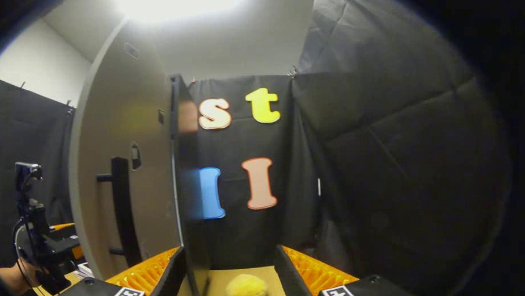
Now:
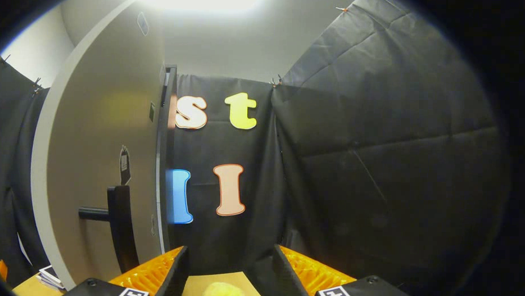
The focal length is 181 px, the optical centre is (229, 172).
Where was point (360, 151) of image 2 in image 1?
[372, 126]
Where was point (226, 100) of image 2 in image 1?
[246, 97]
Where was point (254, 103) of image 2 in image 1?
[275, 96]
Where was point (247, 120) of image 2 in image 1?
[270, 114]
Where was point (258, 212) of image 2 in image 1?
[292, 204]
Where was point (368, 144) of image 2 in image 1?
[377, 116]
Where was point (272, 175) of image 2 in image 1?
[302, 165]
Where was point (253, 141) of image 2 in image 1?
[280, 133]
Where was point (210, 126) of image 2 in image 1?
[235, 124]
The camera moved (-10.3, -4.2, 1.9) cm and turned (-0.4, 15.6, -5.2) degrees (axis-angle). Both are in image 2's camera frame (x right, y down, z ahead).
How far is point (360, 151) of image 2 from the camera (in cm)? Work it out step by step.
In image 1: (372, 126)
Lens distortion: too large to triangulate
Depth by eye ≈ 43.3 cm
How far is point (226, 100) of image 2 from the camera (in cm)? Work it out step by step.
In image 1: (246, 97)
Lens distortion: too large to triangulate
Depth by eye ≈ 97.8 cm
